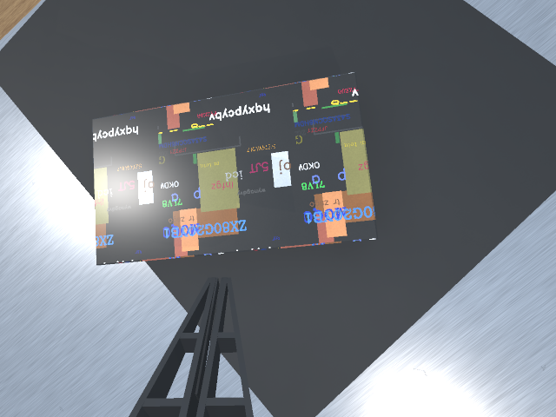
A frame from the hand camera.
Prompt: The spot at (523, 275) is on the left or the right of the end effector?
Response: It's right for the spot at (523, 275).

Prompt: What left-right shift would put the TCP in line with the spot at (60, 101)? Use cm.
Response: 14 cm to the left, approximately.

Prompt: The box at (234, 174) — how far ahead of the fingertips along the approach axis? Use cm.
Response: Estimated 7 cm.

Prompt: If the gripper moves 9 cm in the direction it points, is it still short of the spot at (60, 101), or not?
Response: Yes.

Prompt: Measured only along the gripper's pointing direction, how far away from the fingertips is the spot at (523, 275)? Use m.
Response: Something like 0.03 m.

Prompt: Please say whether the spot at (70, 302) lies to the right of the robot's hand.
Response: No.

